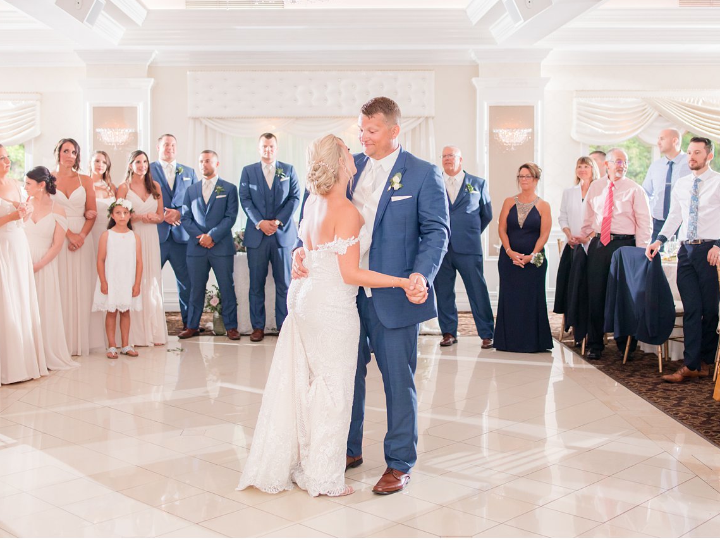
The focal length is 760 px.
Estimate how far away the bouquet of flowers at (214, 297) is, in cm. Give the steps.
Edges: (215, 284), (213, 314)
Physical size ≈ 31.8 cm
Size in pixels = sqrt((215 - 213)^2 + (314 - 284)^2) = 30 px
Distance = focal length * physical size / size in pixels = 760 * 31.8 / 30 = 805.6 cm
